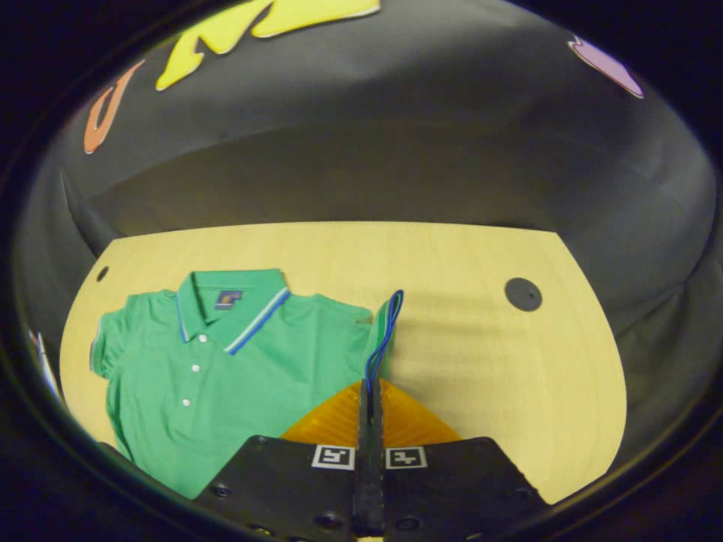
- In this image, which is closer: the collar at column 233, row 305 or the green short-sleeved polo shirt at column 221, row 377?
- the green short-sleeved polo shirt
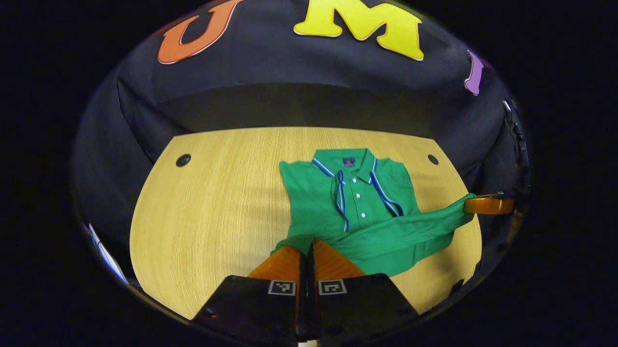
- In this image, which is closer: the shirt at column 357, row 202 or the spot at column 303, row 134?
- the shirt at column 357, row 202
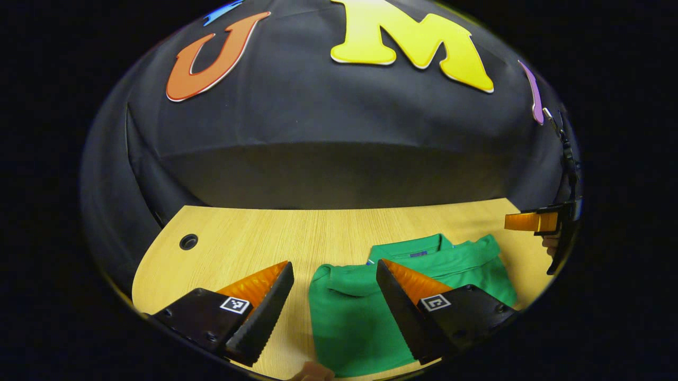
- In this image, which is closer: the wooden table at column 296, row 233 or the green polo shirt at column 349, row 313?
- the green polo shirt
